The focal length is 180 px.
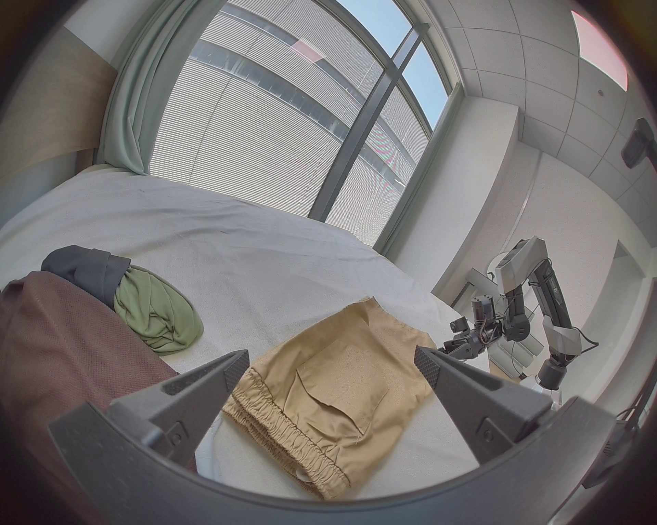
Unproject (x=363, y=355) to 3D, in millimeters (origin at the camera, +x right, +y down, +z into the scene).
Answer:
(66, 172, 303)

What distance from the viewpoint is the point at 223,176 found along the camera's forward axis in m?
0.953

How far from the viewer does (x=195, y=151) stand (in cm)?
75.7

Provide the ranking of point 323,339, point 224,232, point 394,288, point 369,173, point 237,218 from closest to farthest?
1. point 323,339
2. point 224,232
3. point 237,218
4. point 394,288
5. point 369,173

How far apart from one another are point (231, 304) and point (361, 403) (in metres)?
0.254

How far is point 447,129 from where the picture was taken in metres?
1.623

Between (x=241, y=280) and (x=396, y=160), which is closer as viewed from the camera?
(x=241, y=280)

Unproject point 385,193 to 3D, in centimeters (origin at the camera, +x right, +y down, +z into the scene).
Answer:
(62.7, -76.1, 182.9)

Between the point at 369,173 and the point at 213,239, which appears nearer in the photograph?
the point at 213,239

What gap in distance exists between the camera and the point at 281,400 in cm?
15.7

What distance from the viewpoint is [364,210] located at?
1.798m

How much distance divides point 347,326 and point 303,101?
142.1cm

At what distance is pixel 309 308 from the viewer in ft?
1.249

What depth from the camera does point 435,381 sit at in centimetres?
6.7

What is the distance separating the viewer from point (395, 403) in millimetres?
210

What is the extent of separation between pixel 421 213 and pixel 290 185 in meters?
1.547

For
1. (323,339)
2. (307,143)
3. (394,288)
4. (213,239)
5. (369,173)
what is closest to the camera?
(323,339)

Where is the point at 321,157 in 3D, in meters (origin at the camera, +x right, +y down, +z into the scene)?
(-0.055, -0.869, 1.321)

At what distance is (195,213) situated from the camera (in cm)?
50.4

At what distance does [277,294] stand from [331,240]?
2.391ft

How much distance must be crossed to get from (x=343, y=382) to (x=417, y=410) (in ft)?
0.569

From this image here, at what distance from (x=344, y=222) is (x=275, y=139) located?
97.6 cm

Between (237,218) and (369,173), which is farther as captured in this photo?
(369,173)
